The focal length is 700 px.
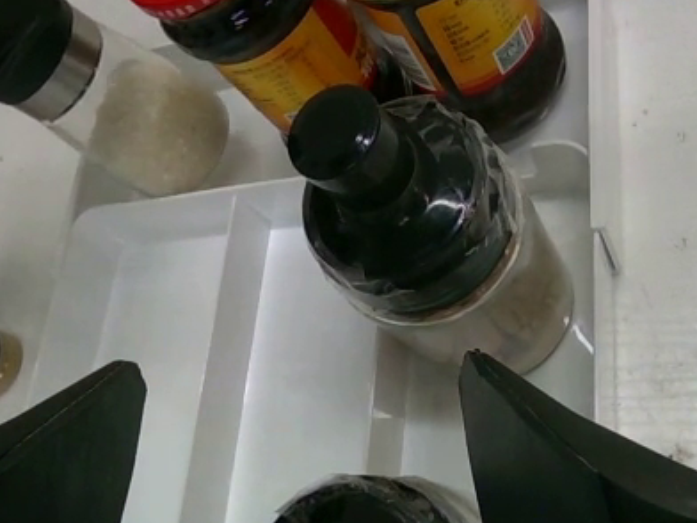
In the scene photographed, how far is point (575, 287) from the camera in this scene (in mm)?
271

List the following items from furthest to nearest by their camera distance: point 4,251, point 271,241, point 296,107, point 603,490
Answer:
point 4,251 > point 271,241 > point 296,107 > point 603,490

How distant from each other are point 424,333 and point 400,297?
0.081 ft

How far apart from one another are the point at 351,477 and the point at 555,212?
161 mm

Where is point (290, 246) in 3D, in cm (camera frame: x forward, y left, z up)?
(34.0, 2.8, 0.7)

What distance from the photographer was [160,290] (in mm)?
369

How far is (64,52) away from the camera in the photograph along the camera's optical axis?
264 mm

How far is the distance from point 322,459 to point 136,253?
16.8 cm

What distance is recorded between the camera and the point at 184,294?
0.36 meters

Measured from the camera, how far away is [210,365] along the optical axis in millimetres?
305

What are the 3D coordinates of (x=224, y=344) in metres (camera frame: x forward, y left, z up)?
(0.314, 0.056, -0.038)

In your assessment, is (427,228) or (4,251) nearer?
(427,228)

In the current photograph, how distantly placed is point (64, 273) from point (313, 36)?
0.19 m

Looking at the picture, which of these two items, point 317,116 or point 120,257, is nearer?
point 317,116

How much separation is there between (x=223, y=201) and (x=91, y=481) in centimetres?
23.1

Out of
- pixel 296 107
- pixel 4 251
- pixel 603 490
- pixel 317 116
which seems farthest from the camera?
pixel 4 251

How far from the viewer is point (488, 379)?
0.13 meters

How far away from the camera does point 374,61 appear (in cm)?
30.2

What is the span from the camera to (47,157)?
0.47m

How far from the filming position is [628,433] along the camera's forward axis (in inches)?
9.77

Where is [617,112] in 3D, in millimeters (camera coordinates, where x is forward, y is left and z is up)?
(291, -110, 61)

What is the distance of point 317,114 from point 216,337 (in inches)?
6.56
